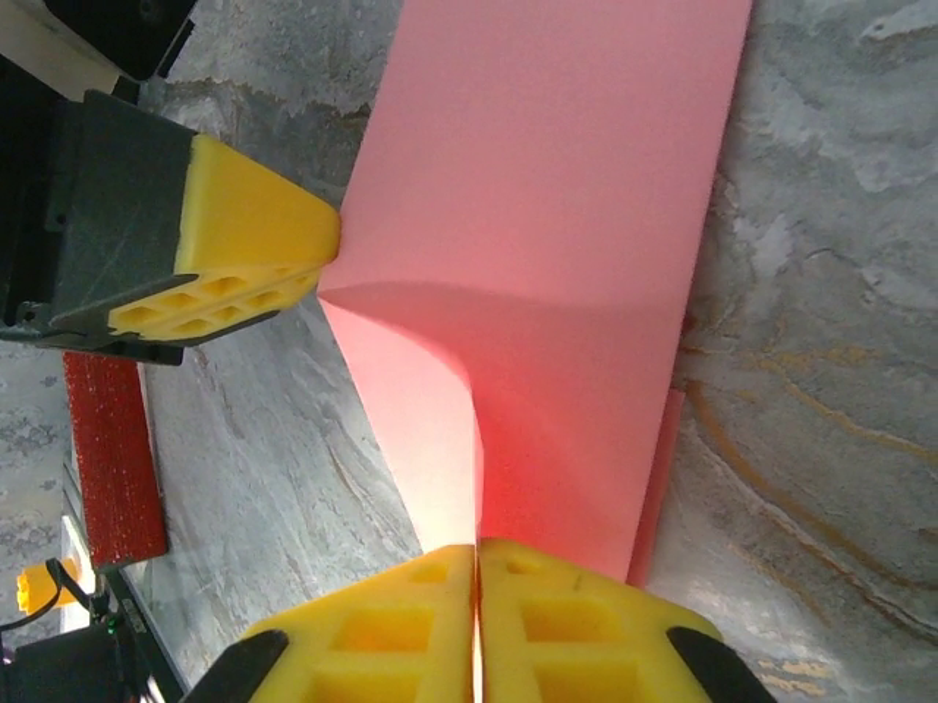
Question: how far to strafe and how far to raise or lower to aim at the pink paper at [503, 293]
A rough figure will do. Tell me briefly.
Answer: Roughly 1 centimetre to the right and 3 centimetres up.

Question: Forward gap along the tool axis between gripper tips and the pink paper at [503, 293]? A rough figure will do. Tell me briefly.
Answer: 5 centimetres more.

